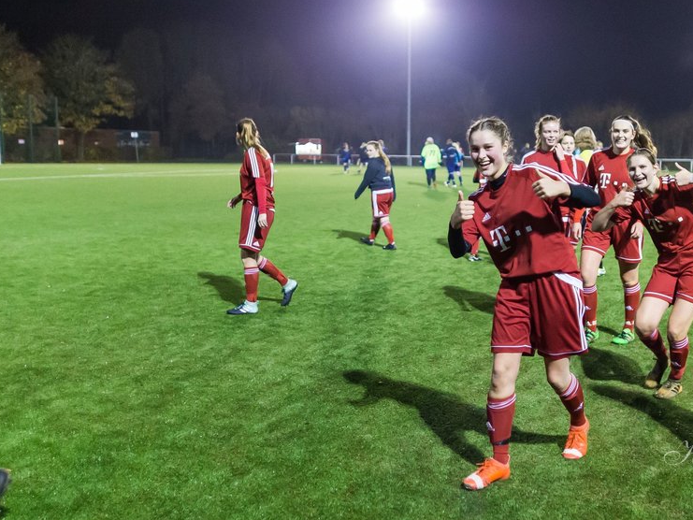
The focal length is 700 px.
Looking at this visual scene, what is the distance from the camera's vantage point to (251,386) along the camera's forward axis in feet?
19.7

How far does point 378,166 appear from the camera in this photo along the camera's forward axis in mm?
13622

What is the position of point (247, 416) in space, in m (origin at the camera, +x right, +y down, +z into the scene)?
(-0.71, 1.15, 5.33)

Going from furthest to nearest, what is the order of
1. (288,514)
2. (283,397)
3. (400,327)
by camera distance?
(400,327) → (283,397) → (288,514)

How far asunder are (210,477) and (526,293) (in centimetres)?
219

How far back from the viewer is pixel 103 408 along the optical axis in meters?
5.57

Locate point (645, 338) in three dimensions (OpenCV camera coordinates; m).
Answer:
(2.35, 0.62, 5.27)

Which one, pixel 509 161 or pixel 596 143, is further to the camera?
pixel 596 143

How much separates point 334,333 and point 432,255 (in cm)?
528

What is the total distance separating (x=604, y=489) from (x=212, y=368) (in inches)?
148

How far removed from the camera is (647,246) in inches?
498

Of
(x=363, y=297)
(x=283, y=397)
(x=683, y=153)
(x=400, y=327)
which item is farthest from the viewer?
(x=683, y=153)

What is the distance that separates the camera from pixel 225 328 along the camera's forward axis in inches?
310

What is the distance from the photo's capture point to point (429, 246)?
13.6 meters

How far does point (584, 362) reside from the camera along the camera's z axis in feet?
20.7

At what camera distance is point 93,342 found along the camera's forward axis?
7344mm

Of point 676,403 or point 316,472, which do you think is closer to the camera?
point 316,472

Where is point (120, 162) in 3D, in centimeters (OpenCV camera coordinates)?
(-2011, -883, 6661)

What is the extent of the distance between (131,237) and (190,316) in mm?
6560

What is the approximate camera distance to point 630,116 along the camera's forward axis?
6653mm

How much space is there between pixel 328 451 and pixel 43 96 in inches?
2597

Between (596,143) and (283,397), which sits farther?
(596,143)

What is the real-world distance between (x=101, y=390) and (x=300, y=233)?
9654 millimetres
